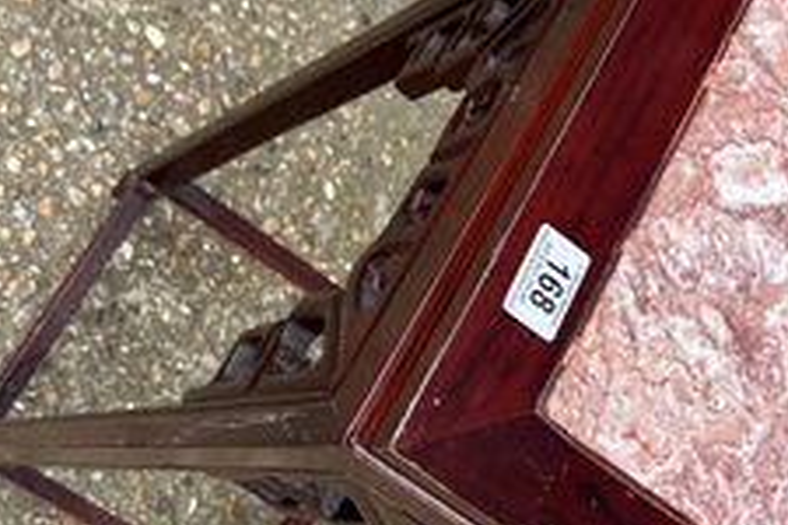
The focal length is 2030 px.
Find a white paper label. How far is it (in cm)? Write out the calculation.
Location: (548, 281)
Endpoints: (530, 330), (562, 236)
Span in the image = sqrt((562 - 530)**2 + (330 - 236)**2) = 99 px
True span ~ 3.9 cm
Depth = focal length * true span / span in the image = 2030 * 3.9 / 99 = 80.0 cm
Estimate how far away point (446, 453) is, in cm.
76.5
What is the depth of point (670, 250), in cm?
81.5
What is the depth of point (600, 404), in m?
0.79
